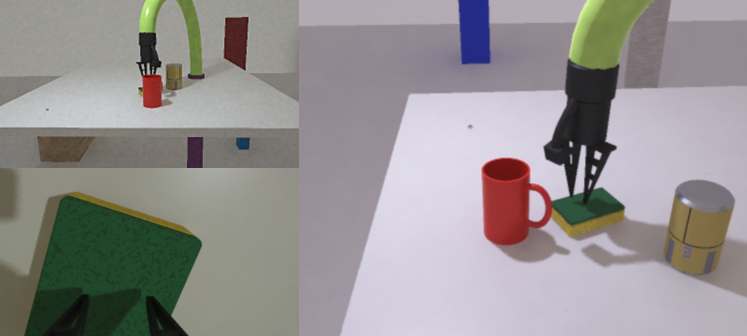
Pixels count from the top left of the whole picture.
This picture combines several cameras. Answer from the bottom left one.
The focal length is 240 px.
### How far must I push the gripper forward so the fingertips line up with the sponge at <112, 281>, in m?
0.009

